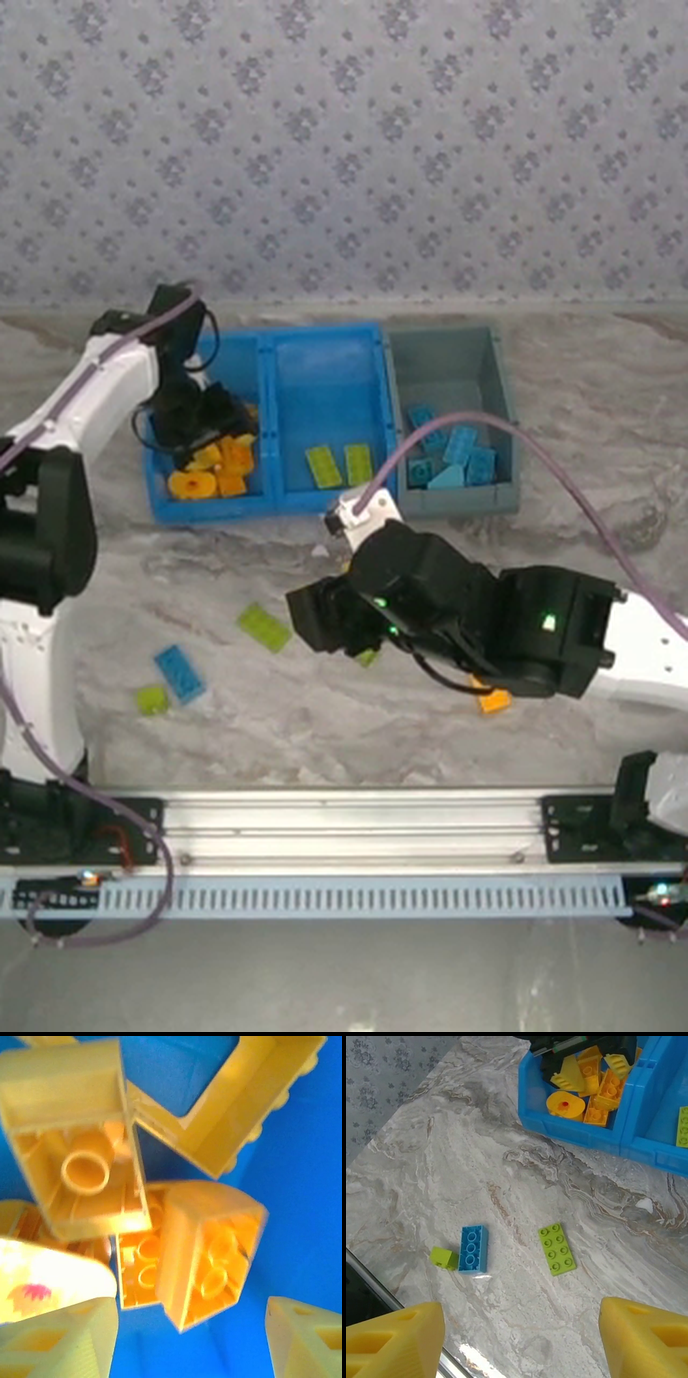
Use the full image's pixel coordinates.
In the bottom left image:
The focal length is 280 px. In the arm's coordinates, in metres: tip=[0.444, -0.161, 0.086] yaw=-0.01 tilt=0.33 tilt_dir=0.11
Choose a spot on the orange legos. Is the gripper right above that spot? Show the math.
Orange legos: at (201, 1257)
Where the gripper would land: (179, 1288)
Gap right in the picture ≈ 0.009 m
Gap up in the picture ≈ 0.012 m
Picture right, in the arm's axes = (cos(yaw), sin(yaw)) = (cos(-0.01), sin(-0.01)) = (1.000, -0.010)
Picture up, in the arm's axes = (-sin(yaw), cos(yaw)) = (0.010, 1.000)
Move = gap right * picture right + gap up * picture up = 0.009 * (1.000, -0.010) + 0.012 * (0.010, 1.000) = (0.009, 0.012) m
Goal = tip + move = (0.444, -0.161) + (0.009, 0.012) = (0.453, -0.149) m
Distance to move = sqrt(0.009^2 + 0.012^2) = 0.015 m
Lined up (within 0.02 m)? 0.015 < 0.02, so yes
